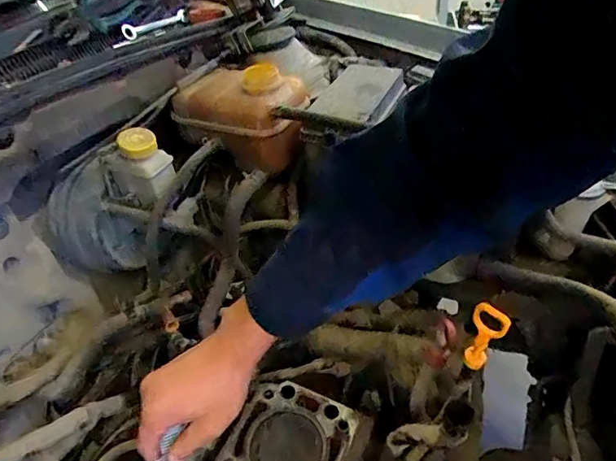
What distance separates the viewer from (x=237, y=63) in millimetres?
782

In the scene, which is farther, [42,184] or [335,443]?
[42,184]

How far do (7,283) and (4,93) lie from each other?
0.878ft

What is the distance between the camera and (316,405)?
1.840 feet

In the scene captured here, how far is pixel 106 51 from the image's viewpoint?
637 millimetres

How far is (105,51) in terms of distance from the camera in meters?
0.636

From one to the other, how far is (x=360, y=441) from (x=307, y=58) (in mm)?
637

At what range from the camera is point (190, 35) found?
29.95 inches

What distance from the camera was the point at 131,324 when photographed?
24.46 inches

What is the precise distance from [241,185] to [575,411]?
20.41 inches

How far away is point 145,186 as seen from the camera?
2.134ft

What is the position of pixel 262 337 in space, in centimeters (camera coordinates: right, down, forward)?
(-4.1, 9.8, 41.3)

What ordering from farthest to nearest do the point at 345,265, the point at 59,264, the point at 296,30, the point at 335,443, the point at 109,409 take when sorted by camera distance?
the point at 296,30, the point at 59,264, the point at 109,409, the point at 335,443, the point at 345,265

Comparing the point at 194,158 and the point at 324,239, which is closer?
the point at 324,239

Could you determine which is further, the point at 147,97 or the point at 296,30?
the point at 296,30

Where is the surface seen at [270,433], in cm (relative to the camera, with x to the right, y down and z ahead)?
(-4.4, 23.9, 53.5)

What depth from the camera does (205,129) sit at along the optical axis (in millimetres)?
685

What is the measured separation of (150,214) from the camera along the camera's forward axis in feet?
2.196

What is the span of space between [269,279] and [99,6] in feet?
1.838

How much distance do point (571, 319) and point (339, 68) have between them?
0.624m

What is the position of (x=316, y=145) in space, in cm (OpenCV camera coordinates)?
(1.2, -12.4, 66.4)

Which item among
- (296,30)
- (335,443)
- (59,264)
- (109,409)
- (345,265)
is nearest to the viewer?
(345,265)

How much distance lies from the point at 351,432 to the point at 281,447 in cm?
8.3
